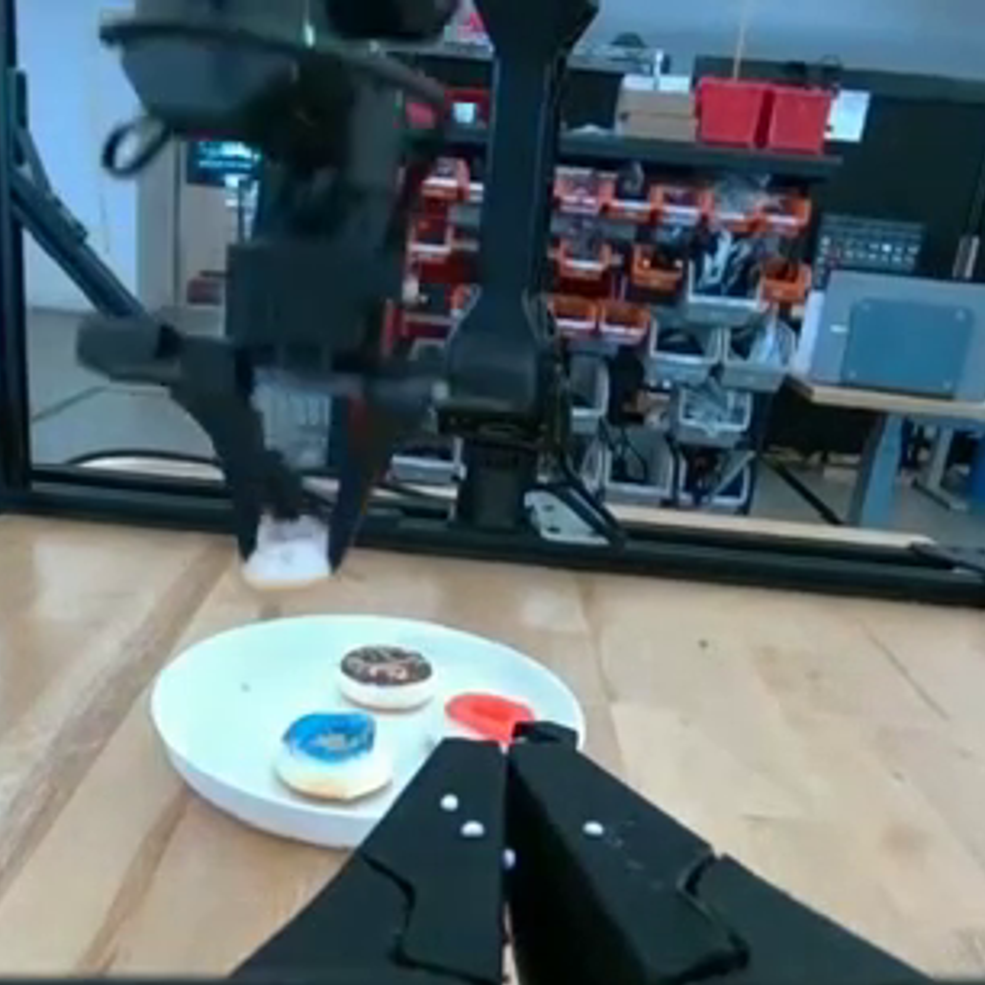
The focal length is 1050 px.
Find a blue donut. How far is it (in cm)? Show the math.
Position in the image: (333, 738)
Opposite edges: (284, 738), (375, 738)
Apparent size = 375 - 284 = 91 px
Physical size ≈ 3.8 cm
Depth = focal length × physical size / apparent size = 1050 × 3.8 / 91 = 43.8 cm
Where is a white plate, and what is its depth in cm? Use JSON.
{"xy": [252, 677], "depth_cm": 51.4}
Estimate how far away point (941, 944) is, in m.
0.375
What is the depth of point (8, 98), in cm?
66.8
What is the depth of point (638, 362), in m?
2.275
